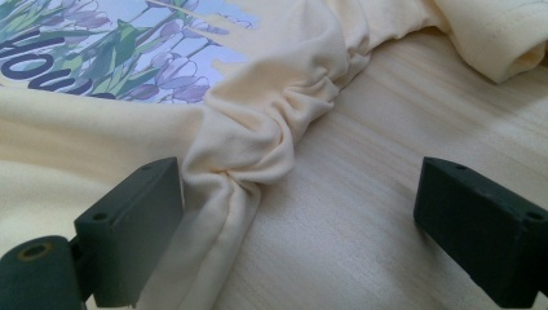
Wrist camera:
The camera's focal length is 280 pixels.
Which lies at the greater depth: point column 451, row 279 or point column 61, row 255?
point column 451, row 279

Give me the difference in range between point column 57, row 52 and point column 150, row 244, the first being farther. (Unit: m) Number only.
0.077

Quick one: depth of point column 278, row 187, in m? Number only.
0.108

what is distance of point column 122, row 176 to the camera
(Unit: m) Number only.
0.089

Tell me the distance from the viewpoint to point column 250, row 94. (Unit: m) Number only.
0.100

